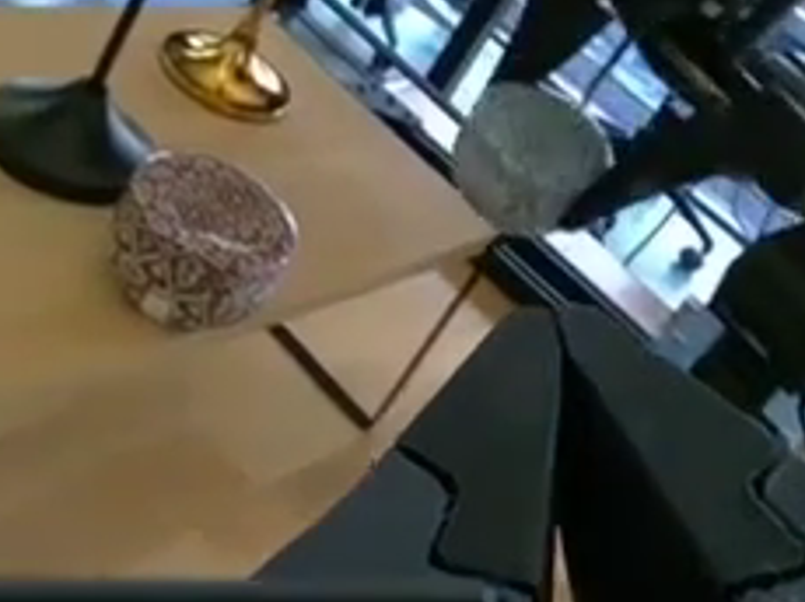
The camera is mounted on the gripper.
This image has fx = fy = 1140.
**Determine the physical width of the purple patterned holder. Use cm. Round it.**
Roughly 6 centimetres

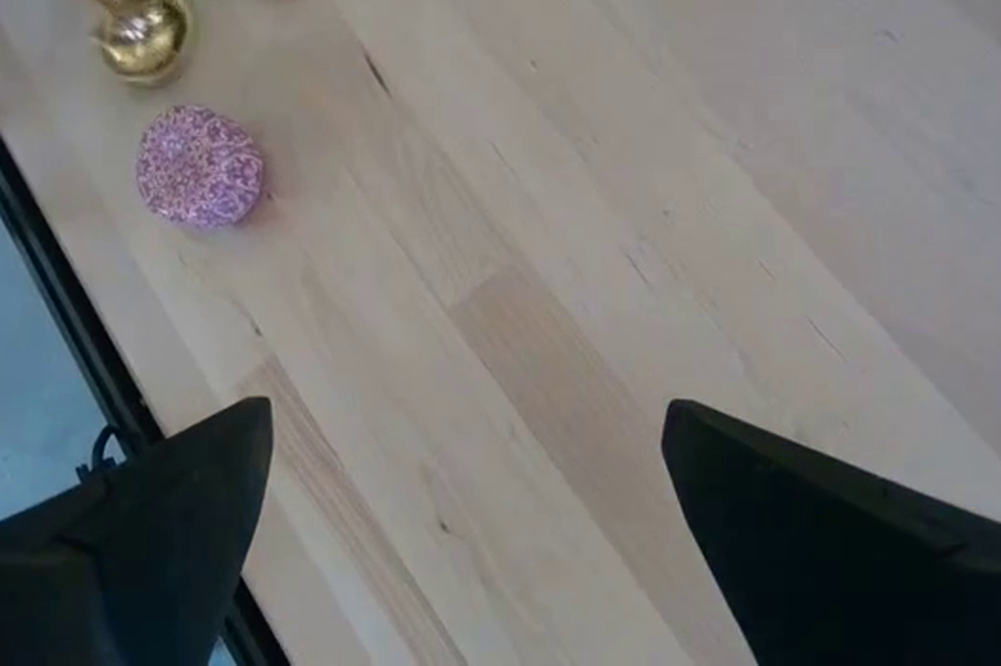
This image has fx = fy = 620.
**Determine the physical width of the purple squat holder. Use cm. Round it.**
Roughly 7 centimetres

